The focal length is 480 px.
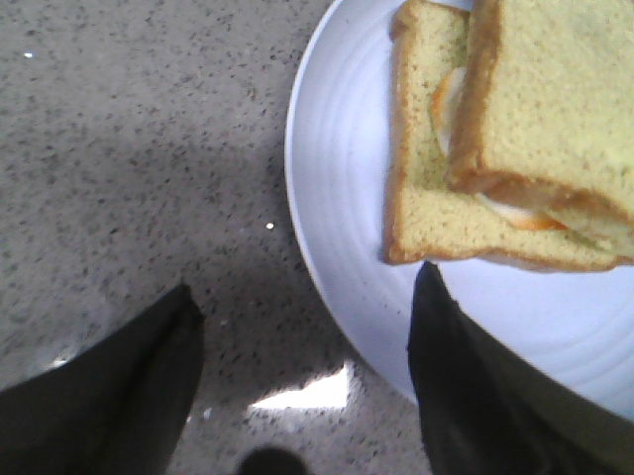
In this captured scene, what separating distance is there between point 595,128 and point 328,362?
0.139 metres

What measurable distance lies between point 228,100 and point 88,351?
15.7 centimetres

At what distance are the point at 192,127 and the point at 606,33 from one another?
0.176 m

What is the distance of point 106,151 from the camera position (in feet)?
0.680

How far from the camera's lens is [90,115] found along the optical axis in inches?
8.22

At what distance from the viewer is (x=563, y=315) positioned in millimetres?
230

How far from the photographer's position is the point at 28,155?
201 millimetres

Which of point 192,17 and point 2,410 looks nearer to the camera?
point 2,410

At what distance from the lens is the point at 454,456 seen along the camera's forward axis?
0.090m

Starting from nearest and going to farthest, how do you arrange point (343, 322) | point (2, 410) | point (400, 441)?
point (2, 410) → point (343, 322) → point (400, 441)

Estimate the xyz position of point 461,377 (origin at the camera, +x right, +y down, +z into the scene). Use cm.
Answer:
(2.7, 3.0, 9.1)

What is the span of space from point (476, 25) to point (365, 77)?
0.051m

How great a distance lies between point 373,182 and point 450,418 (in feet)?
0.443

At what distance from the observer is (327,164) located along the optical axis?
20.9 centimetres

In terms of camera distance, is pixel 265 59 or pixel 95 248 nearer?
pixel 95 248

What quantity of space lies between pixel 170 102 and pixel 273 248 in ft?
0.260

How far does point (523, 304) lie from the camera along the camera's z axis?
228 mm

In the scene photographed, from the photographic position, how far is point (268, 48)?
22.8 cm

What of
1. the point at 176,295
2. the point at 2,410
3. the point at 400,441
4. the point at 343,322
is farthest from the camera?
the point at 400,441

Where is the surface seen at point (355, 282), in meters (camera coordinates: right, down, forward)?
(0.016, 0.028, 0.206)

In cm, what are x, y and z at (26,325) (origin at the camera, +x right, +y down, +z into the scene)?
(-11.3, 4.3, 19.0)

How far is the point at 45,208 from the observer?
0.199m
